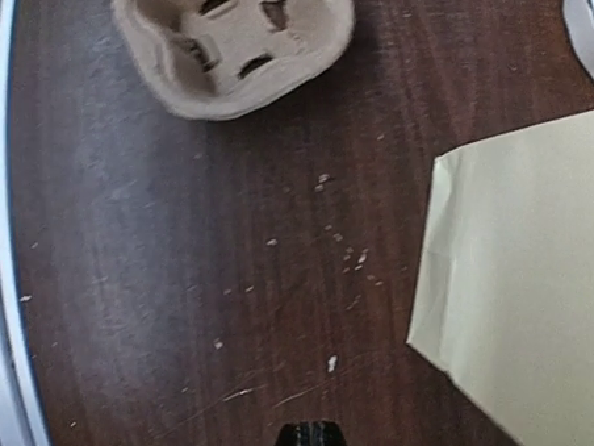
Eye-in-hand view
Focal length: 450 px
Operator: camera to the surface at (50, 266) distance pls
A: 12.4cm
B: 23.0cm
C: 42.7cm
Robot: B
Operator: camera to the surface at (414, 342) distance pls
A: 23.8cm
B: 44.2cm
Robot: A
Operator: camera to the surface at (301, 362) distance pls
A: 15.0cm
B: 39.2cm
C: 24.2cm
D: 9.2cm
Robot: C
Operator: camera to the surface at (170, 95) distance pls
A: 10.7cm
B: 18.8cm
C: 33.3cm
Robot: B
